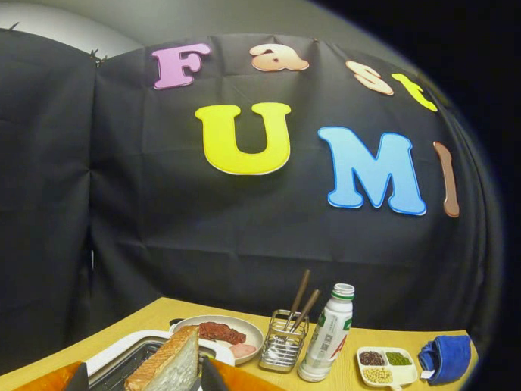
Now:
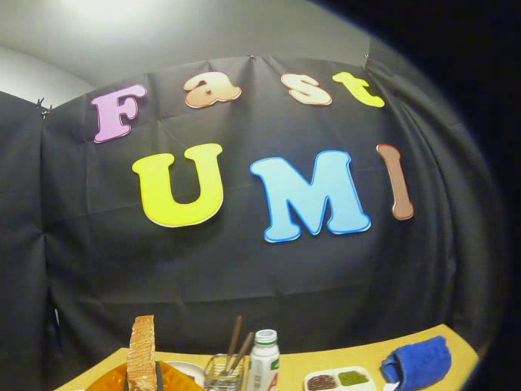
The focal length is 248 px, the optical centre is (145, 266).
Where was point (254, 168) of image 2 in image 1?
[321, 133]
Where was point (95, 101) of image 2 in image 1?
[155, 54]
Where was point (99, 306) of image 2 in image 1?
[143, 249]
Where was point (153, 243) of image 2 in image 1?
[210, 189]
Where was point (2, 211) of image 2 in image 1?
[50, 145]
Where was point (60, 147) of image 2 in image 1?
[115, 91]
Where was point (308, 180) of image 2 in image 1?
[373, 155]
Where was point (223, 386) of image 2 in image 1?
[283, 345]
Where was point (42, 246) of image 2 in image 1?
[87, 184]
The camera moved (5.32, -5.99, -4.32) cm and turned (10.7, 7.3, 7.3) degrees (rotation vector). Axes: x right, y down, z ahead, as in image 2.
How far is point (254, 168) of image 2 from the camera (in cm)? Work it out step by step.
Same point in image 1: (321, 133)
Lens distortion: too large to triangulate
Depth ~ 65.3 cm
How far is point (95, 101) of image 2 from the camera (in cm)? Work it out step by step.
Same point in image 1: (155, 54)
Lens distortion: too large to triangulate
Depth ~ 90.1 cm
